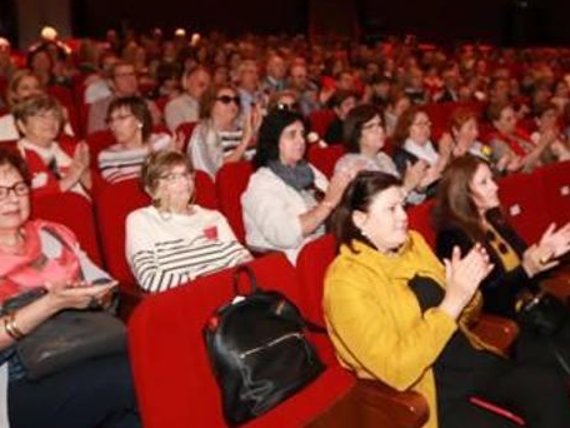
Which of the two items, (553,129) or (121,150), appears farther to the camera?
(553,129)

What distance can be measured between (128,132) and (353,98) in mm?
2135

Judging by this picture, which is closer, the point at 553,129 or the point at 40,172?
the point at 40,172

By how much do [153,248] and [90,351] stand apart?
518 mm

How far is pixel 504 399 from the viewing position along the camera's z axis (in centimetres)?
195

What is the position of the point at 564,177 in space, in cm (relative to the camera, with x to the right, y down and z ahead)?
(150, -20, 362)

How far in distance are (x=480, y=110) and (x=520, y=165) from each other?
107 inches

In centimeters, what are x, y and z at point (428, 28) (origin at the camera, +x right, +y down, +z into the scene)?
(400, -520, 1923)

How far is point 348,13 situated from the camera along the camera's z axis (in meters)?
18.3

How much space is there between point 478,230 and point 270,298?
3.28 ft

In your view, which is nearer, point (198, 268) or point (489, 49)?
point (198, 268)

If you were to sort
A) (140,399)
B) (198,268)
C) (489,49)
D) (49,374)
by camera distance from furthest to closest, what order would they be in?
(489,49) → (198,268) → (49,374) → (140,399)

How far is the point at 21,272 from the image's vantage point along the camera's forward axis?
212 cm

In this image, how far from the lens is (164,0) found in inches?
623

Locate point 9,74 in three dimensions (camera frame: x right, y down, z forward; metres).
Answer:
(-2.56, -1.32, 7.04)

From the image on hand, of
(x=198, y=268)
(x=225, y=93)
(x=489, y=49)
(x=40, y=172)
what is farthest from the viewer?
(x=489, y=49)

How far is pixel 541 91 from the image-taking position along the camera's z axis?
6761mm

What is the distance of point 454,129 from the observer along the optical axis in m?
4.00

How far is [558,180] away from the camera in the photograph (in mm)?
3559

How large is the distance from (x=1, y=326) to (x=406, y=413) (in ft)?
3.39

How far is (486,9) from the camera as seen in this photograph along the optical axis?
19883mm

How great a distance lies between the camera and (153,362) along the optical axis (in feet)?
5.37

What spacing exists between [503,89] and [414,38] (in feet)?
37.5
